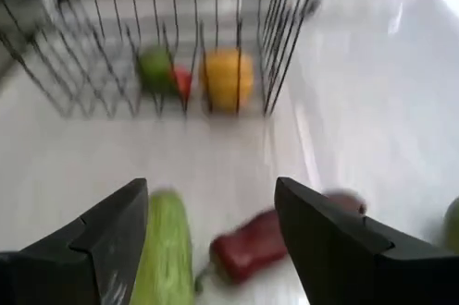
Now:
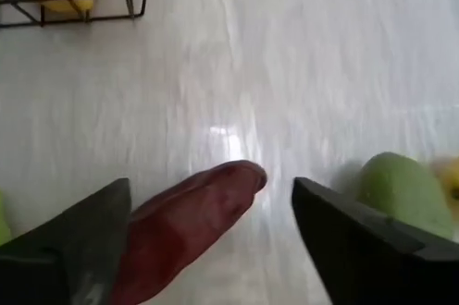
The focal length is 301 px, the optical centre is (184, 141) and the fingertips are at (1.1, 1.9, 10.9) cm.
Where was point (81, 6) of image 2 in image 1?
[239, 104]
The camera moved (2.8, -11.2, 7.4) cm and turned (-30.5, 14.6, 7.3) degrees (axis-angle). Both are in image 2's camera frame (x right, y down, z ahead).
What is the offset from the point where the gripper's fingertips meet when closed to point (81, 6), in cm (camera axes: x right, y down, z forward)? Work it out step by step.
Match in image 1: (239, 104)
Lens distortion: small
With the camera's turn undone = (239, 104) rotated by (30.5, -14.6, -7.3) degrees = (145, -92)
Disparity in y = -92 - 6 = -98 px
Pixels from centre = -92 - 141 = -233 px
Depth = (focal length * move down - pixels from centre * move ahead) / disparity = (301 * (-11.2) - (-233) * 7.4) / (-98) = (-3371.2 - (-1724.2)) / (-98) = -1647 / (-98) = 16.8 cm
Right of the camera = (x - centre x) * depth / focal length = (81 - 184) * 16.8 / 301 = -5.7 cm
Down from the camera = (y - centre y) * depth / focal length = (6 - 141) * 16.8 / 301 = -7.5 cm
From the fingertips = (right, down, depth) - fingertips = (-5.7, -7.5, 16.8) - (1.1, 1.9, 10.9) = (-6.8, -9.4, 5.9) cm
Is that point where the fingertips would close? no
